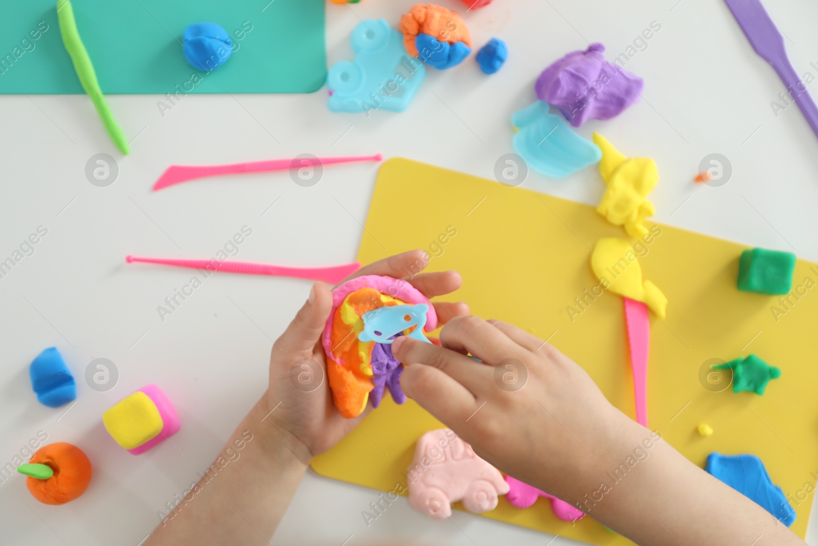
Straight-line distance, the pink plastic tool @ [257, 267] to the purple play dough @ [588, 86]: 214 millimeters.
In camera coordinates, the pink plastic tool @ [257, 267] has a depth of 390 millimeters.
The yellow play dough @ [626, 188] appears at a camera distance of 395 millimeters.
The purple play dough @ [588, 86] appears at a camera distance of 383 millimeters.
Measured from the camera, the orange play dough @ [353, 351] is 339 millimeters away.
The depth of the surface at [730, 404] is 397 millimeters.
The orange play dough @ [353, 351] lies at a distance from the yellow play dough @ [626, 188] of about 187 millimeters.
